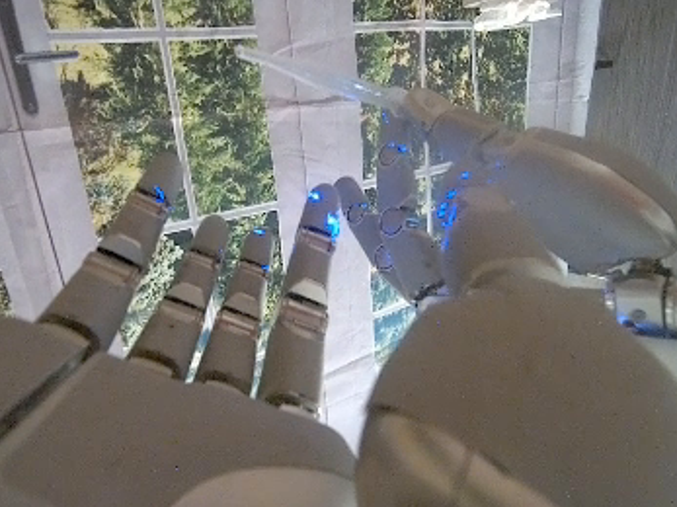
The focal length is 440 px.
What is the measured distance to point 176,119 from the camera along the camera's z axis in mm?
494

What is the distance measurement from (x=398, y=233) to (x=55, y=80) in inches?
15.62

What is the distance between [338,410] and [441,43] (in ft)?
1.83

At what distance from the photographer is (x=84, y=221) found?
1.489 feet

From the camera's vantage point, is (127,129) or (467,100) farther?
(467,100)

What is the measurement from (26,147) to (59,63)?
0.09 m

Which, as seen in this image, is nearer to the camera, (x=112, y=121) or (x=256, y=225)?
(x=112, y=121)

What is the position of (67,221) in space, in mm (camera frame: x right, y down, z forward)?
(-296, -33, 443)

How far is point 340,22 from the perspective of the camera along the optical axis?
1.975 feet

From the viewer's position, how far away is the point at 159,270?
510mm

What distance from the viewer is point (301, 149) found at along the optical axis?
0.59 m

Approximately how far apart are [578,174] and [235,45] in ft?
1.51

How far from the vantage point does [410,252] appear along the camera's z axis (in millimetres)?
225

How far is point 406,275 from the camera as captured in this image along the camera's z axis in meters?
0.23

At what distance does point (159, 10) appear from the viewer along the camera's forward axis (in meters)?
0.47

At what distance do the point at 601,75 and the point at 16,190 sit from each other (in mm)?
1947

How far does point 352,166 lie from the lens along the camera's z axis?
651 mm

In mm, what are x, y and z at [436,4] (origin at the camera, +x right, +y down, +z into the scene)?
(138, -339, 696)

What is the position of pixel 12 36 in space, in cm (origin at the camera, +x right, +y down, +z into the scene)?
(-31.1, -19.2, 39.0)

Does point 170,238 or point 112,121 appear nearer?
point 112,121

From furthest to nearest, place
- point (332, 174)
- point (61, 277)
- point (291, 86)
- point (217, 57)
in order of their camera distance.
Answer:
point (332, 174) → point (291, 86) → point (217, 57) → point (61, 277)

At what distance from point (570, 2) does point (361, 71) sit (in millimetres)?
415

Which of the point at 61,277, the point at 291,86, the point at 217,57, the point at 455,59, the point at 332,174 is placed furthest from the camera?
the point at 455,59
